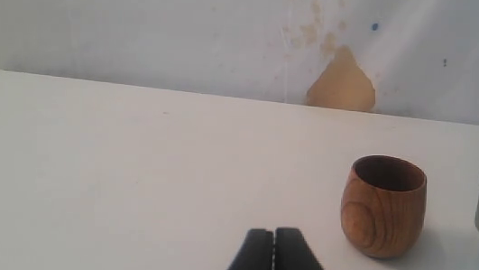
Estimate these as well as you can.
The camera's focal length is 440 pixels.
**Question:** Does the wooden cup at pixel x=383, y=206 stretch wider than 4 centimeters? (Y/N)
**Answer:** Y

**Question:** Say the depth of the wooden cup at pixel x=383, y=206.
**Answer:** 30.7 centimeters

